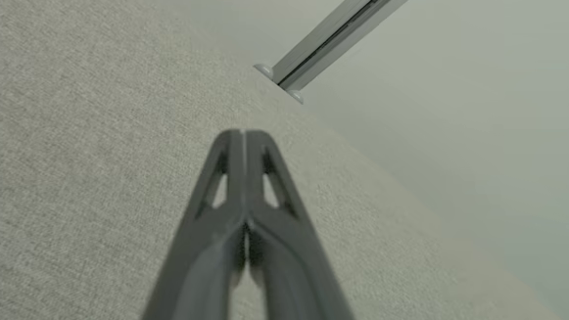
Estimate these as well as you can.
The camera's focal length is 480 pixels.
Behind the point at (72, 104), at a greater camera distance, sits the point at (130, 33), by 76 millimeters.
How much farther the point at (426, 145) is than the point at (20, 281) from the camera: 721 millimeters.
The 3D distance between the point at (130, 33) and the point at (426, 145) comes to 686 millimeters.
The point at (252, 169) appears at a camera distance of 90 millimeters.
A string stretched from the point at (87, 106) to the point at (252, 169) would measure 171 millimeters.
